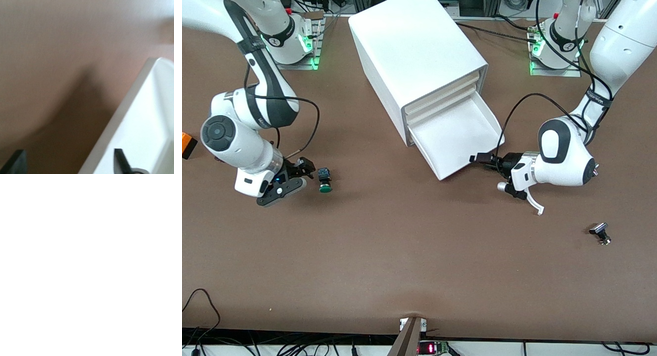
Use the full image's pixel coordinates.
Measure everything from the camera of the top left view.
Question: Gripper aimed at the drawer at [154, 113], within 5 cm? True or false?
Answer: false

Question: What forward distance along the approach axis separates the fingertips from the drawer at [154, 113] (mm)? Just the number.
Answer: 103

